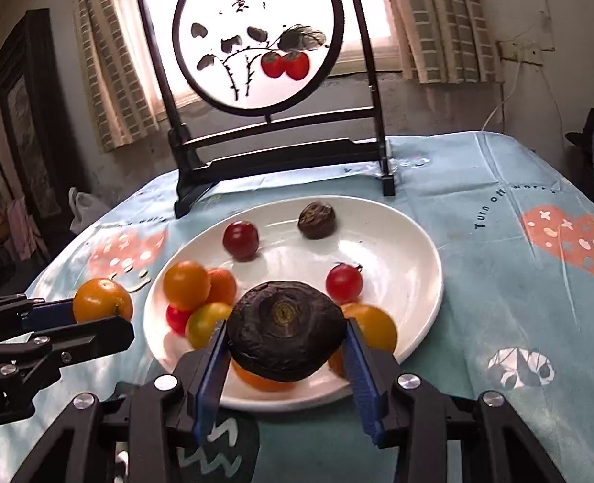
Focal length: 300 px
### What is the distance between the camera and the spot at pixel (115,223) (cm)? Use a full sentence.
The range from the camera to the spot at pixel (115,223) is 49.7 cm.

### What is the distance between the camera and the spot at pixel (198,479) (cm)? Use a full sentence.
The range from the camera to the spot at pixel (198,479) is 13.1 cm.

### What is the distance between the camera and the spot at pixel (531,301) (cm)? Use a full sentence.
The range from the camera to the spot at pixel (531,301) is 17.2 cm.

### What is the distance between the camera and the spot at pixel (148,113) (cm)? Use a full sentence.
The range from the camera to the spot at pixel (148,113) is 102.1 cm.

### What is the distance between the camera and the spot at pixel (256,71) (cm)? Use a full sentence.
The range from the camera to the spot at pixel (256,71) is 39.6 cm.

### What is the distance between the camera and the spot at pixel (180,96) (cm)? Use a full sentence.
The range from the camera to the spot at pixel (180,96) is 106.1 cm.

